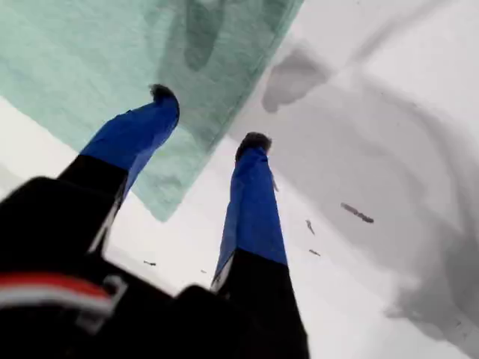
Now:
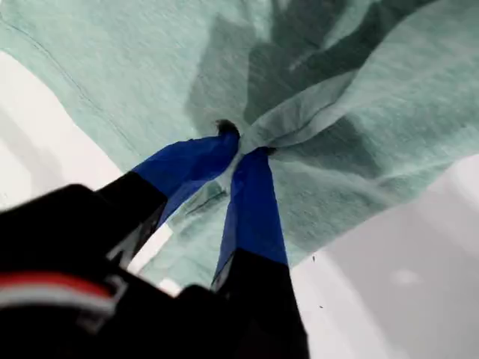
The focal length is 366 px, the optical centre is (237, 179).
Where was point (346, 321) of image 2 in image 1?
[215, 182]
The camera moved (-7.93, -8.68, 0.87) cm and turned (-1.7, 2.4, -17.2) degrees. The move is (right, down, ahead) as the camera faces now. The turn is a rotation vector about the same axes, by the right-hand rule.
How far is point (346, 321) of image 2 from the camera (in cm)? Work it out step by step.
Same point in image 1: (215, 182)
Lens distortion: small
Corrected for the turn = (215, 182) rotated by (1.7, -2.4, 17.2) degrees = (201, 162)
Disparity in y = 162 - 321 = -159 px
Pixels from centre = 162 - 179 = -17 px
Depth = (focal length * move down - pixels from centre * move ahead) / disparity = (366 * (-8.68) - (-17) * 0.87) / (-159) = (-3176.88 - (-14.79)) / (-159) = -3162.09 / (-159) = 19.9 cm
